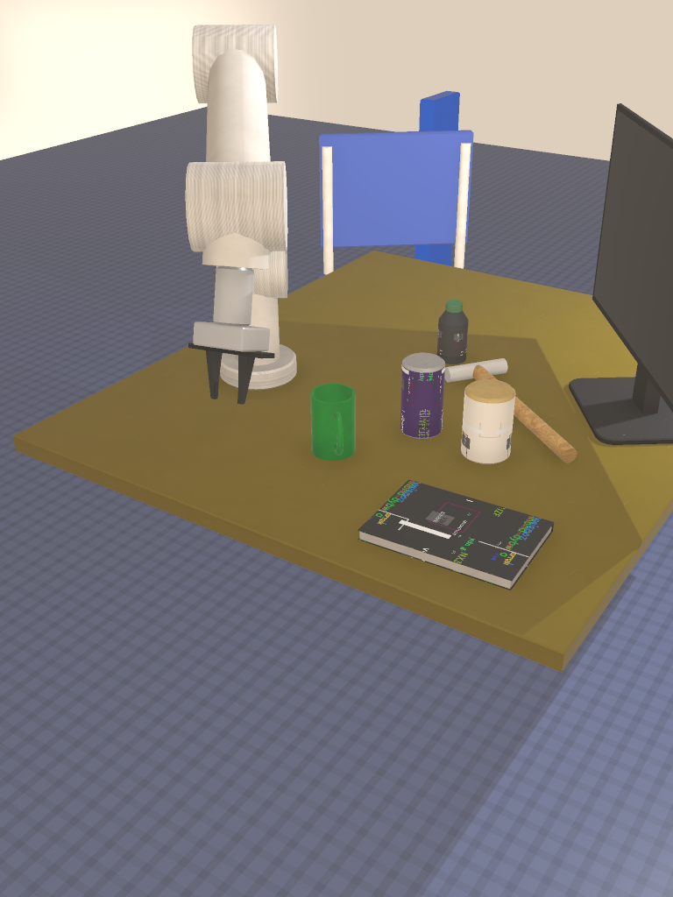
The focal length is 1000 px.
Would the can at 487,421 make it through a 0.03m-wide passage? -> no
Estimate the distance between the camera and the can at 487,421. (Unit: m) -> 1.44m
At what distance from the camera does the monitor appear, in m? -> 1.59m
The can at 487,421: how long, in m? -> 0.13m
